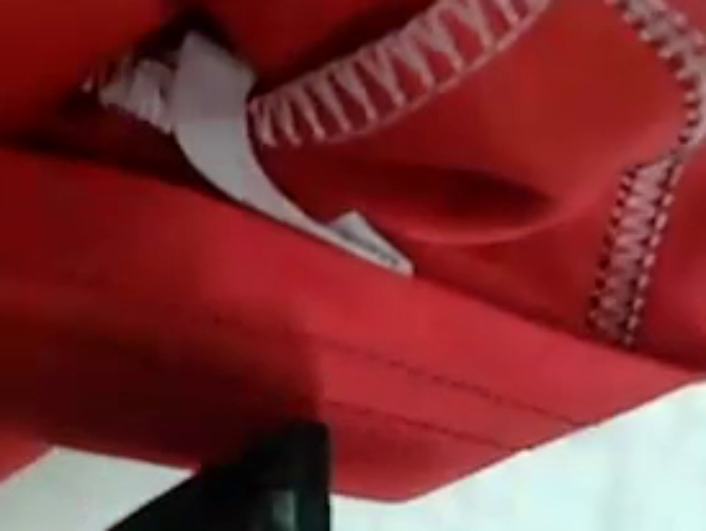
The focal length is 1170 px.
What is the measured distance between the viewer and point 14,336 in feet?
0.400

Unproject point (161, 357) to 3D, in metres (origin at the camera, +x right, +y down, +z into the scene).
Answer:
(-0.021, 0.010, 0.126)

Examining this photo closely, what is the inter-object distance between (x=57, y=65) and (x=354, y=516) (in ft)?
0.274

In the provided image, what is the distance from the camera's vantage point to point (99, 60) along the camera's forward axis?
0.114 metres

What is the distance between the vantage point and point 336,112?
11.0 cm

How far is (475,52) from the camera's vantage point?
0.105 meters

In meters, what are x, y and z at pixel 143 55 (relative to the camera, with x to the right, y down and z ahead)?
(-0.021, -0.021, 0.116)

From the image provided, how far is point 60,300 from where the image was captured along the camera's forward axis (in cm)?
12.1

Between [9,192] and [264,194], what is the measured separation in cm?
2.5

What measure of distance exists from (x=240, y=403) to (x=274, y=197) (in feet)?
0.083

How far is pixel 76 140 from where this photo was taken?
0.394ft

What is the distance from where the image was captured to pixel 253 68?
11.2 cm

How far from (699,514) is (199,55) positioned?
98mm

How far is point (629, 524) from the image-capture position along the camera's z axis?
6.50 inches

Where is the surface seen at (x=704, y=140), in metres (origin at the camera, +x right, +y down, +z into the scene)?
(0.037, -0.013, 0.123)

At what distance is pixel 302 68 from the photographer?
4.30 inches

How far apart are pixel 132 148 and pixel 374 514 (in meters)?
0.072
